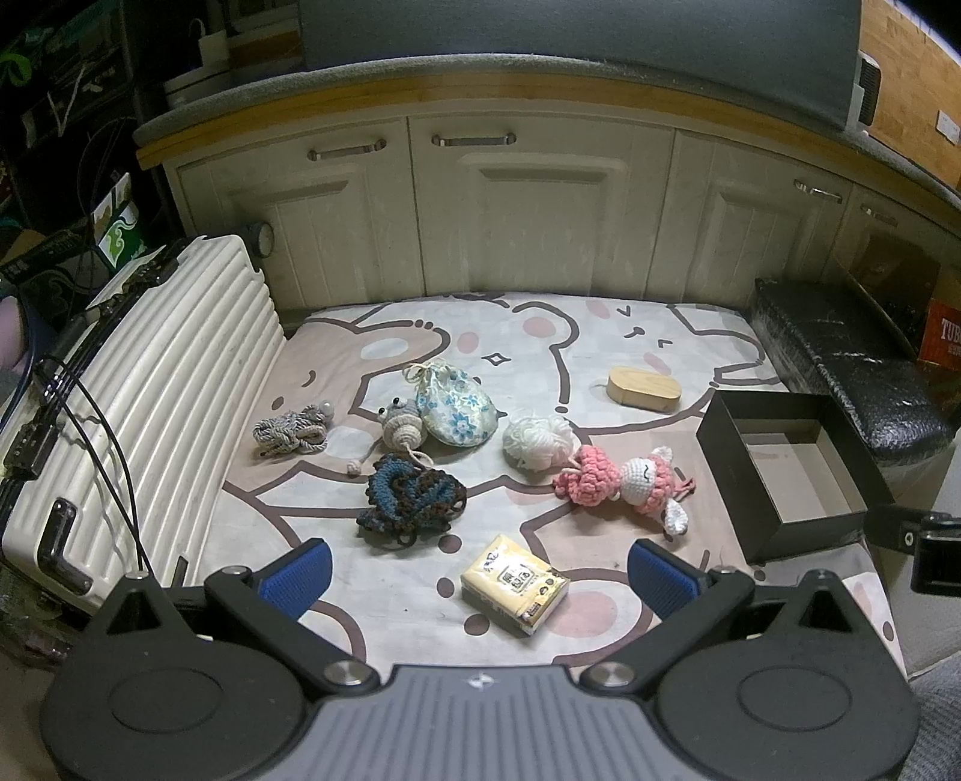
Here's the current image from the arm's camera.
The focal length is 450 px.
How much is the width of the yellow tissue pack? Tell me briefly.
Just about 7.4cm.
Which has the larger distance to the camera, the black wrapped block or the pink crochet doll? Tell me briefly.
That's the black wrapped block.
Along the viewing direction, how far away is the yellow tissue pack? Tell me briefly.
I'd say 33.7cm.
